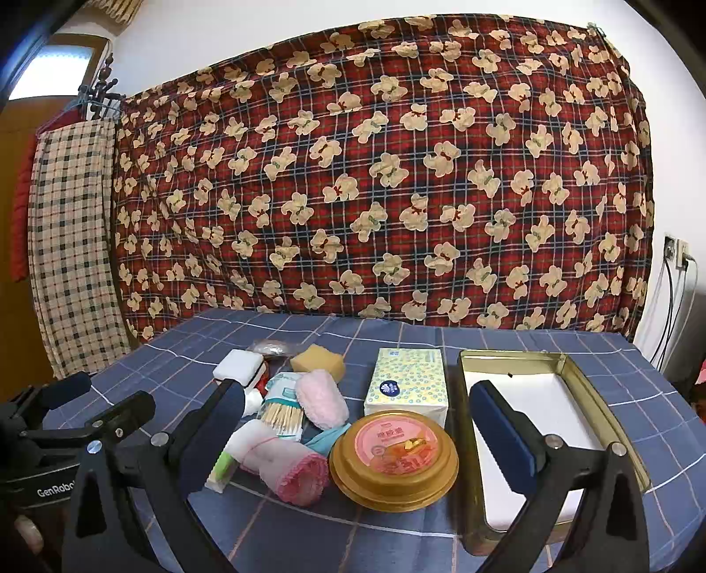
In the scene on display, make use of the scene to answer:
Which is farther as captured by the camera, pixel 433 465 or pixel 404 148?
pixel 404 148

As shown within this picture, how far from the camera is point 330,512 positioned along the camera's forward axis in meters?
0.19

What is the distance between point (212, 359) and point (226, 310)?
0.28m

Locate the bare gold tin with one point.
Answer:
(591,392)

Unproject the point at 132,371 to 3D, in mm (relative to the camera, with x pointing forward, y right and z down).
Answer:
(366, -418, 127)

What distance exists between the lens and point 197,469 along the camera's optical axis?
0.06 meters

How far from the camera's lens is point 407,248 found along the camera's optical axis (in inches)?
21.18

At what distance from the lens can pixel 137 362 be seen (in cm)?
39.8

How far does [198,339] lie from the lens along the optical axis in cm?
51.1

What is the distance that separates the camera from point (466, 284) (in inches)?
21.71

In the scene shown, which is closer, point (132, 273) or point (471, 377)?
point (471, 377)

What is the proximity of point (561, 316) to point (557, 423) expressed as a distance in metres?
0.37

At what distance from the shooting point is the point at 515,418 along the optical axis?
0.07m

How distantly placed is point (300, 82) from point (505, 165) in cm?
48.1

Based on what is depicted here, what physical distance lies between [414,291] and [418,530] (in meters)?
0.47

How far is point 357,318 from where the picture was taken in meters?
0.62

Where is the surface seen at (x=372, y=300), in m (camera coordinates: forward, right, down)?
(0.597, 0.036, -0.007)

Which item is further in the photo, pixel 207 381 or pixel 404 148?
pixel 404 148
